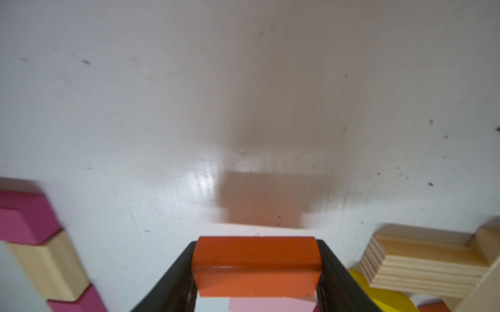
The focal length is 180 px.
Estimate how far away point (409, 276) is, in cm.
10.6
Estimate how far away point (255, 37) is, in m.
0.077
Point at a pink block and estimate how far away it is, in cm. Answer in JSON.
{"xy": [92, 298], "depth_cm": 14.9}
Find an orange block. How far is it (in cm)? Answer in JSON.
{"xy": [240, 267], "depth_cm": 8.1}
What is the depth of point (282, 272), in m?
0.081
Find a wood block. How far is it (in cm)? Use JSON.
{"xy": [403, 264], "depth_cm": 10.3}
